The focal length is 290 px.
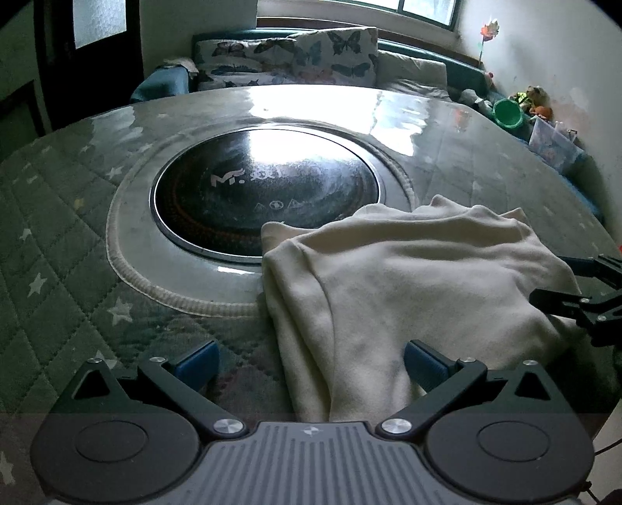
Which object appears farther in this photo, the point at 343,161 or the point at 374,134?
the point at 374,134

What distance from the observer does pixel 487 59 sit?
1678mm

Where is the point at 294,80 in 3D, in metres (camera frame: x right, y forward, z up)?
(-0.101, 1.390, 1.100)

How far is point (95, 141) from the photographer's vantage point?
305mm

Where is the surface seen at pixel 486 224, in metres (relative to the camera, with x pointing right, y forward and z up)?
(0.152, 0.216, 0.042)

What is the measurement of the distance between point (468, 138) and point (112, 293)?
1.828ft

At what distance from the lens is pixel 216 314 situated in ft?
0.553

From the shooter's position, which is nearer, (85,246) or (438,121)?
(85,246)

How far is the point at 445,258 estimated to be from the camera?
20.0 cm

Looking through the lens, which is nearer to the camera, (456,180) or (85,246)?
(85,246)

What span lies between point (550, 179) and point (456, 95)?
1853mm

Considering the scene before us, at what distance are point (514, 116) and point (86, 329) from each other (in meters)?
2.401

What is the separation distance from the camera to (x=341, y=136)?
0.343m

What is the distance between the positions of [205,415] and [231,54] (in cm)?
175.3

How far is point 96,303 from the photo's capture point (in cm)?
15.8

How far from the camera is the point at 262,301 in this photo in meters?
0.180

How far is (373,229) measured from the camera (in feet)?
0.658

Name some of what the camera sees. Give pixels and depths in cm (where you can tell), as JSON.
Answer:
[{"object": "cream-white garment", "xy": [408, 280], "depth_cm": 17.6}, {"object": "black round cooktop", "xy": [264, 194], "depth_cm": 25.4}, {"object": "table", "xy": [59, 240]}, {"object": "green bucket", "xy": [507, 112], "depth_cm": 150.9}]
